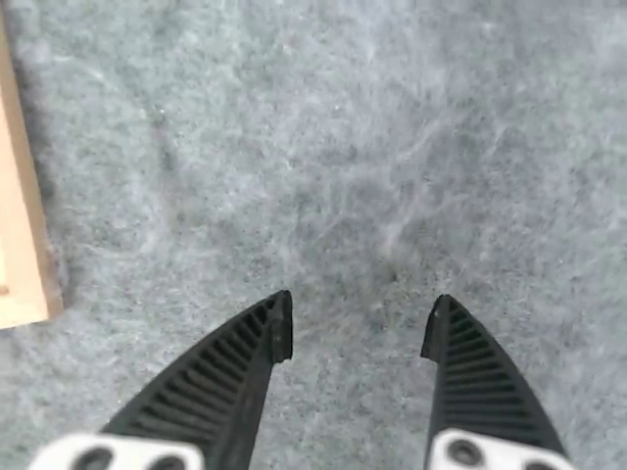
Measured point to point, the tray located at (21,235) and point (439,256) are 0.131 m apart.
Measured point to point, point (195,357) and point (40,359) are 0.081 m apart.
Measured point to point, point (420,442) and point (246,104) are 0.127 m apart.
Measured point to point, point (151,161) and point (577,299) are 0.151 m apart.
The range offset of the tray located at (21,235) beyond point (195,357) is 0.039 m.
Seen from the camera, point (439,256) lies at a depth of 0.150 m.
